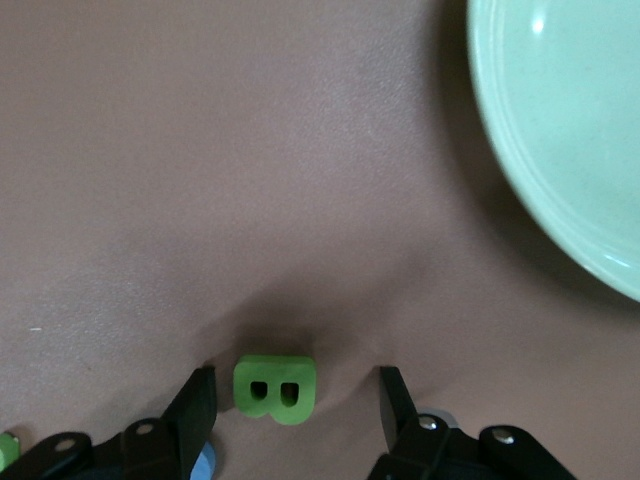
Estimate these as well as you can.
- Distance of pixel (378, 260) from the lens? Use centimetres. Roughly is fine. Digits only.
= 15
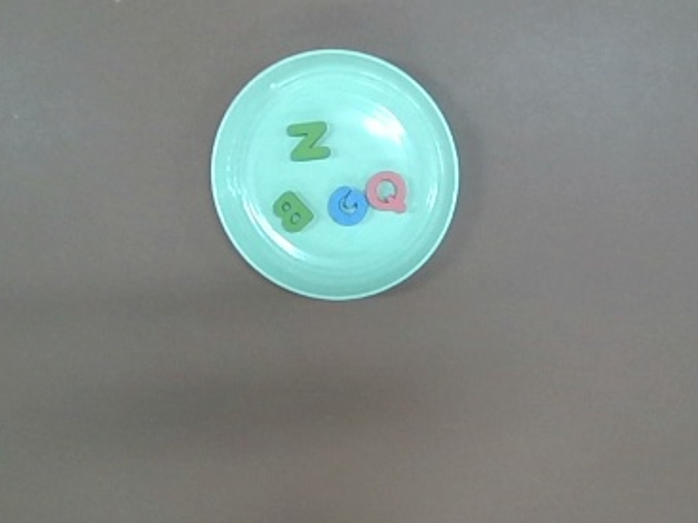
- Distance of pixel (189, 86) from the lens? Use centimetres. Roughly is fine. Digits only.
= 63
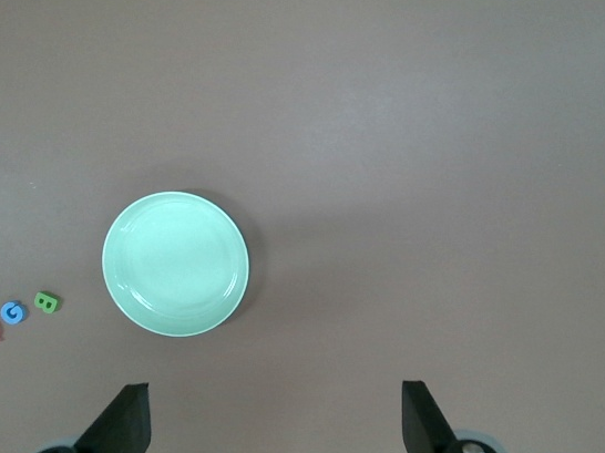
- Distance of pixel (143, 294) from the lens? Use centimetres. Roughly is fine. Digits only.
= 60
